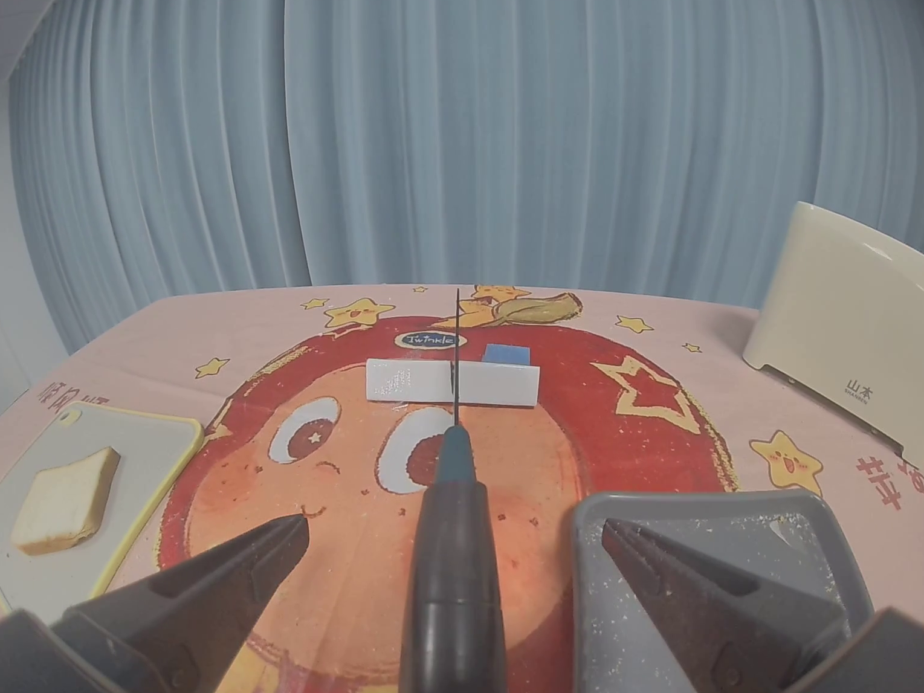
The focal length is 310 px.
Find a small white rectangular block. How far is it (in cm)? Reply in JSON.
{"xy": [403, 382], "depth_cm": 21.0}
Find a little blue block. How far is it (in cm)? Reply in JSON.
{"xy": [507, 353], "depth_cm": 26.3}
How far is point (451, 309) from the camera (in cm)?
34.8
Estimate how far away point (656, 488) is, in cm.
14.4
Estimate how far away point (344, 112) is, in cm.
68.5
